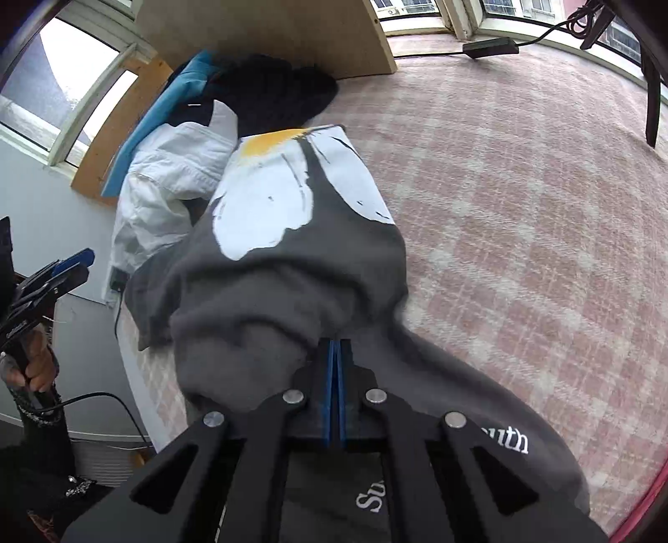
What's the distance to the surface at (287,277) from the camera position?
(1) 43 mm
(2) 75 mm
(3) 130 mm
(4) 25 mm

(3)

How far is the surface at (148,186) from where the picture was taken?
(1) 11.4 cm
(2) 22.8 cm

(2)

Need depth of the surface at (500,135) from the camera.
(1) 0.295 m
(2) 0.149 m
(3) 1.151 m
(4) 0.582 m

(2)

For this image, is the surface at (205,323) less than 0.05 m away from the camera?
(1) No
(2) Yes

(1)

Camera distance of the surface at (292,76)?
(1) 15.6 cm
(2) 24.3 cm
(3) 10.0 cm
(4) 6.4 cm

(2)

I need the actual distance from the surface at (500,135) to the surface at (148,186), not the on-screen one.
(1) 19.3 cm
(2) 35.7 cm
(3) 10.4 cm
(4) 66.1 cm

(2)

